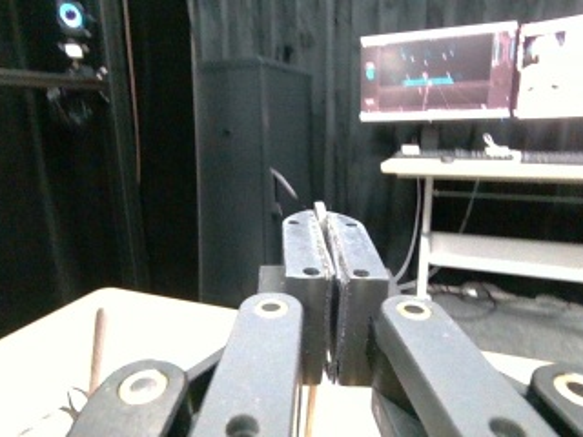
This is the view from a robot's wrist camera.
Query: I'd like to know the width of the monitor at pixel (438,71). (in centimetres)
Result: 35.2 centimetres.
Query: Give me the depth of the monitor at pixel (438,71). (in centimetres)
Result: 160.5 centimetres.
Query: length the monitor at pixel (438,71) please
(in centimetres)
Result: 58.9 centimetres.
